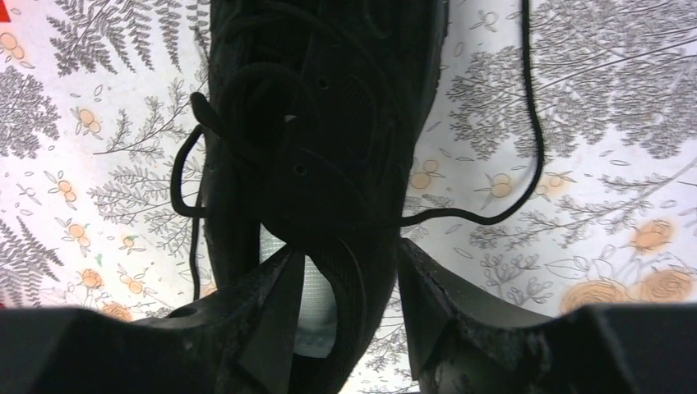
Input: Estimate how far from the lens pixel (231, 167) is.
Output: 12.5 cm.
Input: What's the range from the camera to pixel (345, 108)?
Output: 12.6 cm.
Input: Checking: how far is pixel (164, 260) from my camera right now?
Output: 26.9 cm.
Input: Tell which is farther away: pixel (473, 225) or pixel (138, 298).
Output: Pixel (138, 298).
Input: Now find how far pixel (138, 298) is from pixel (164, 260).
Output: 5.1 cm.
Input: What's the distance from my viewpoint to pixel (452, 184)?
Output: 21.3 cm.
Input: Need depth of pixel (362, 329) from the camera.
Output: 15.6 cm.
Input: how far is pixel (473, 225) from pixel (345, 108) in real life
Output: 13.2 cm.
